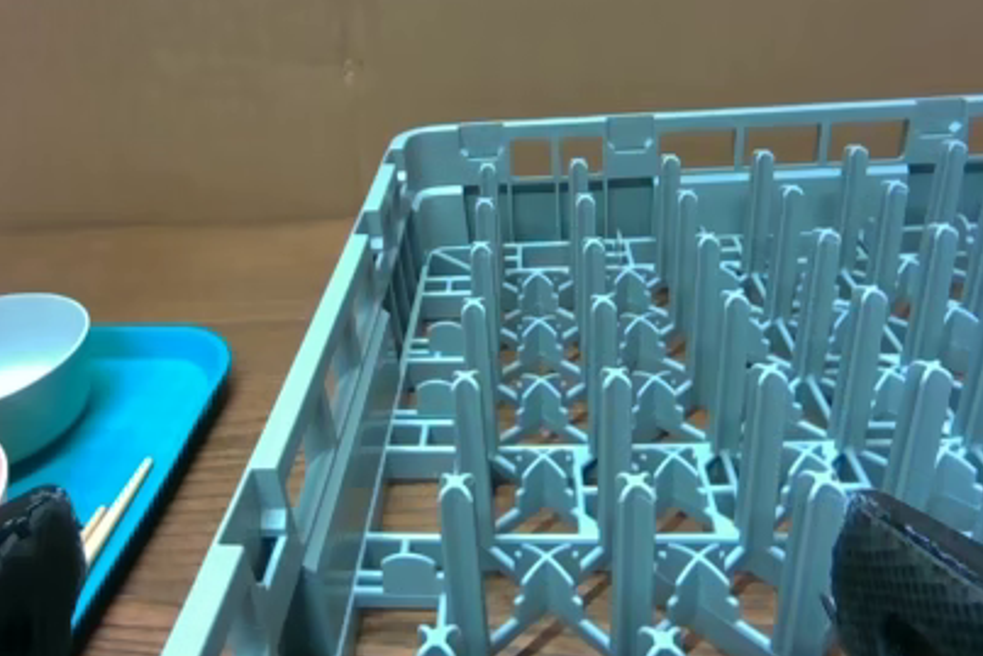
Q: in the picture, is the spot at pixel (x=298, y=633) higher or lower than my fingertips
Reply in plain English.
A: The spot at pixel (x=298, y=633) is lower in the picture.
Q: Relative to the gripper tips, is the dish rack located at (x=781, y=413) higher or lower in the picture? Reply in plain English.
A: In the picture, the dish rack located at (x=781, y=413) appears higher than the gripper tips.
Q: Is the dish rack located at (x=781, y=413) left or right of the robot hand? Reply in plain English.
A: Right, no doubt.
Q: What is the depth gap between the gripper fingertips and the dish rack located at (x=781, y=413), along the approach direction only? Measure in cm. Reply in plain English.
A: About 15 cm.
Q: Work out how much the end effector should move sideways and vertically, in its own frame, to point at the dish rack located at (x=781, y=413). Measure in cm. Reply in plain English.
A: It's 11 cm to the right and 9 cm down.
